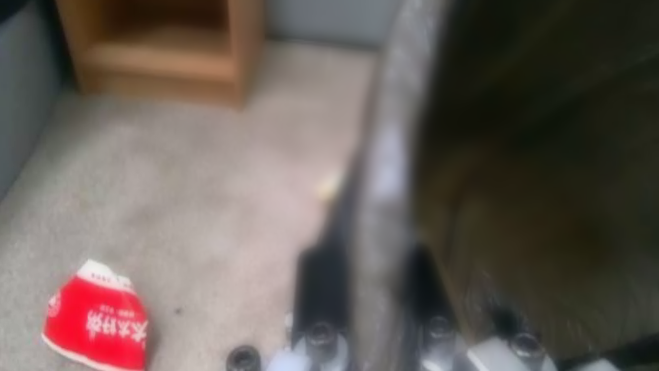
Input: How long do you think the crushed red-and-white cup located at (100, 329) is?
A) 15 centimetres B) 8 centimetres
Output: A
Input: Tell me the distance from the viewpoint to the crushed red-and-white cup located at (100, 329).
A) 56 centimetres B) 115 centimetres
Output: A
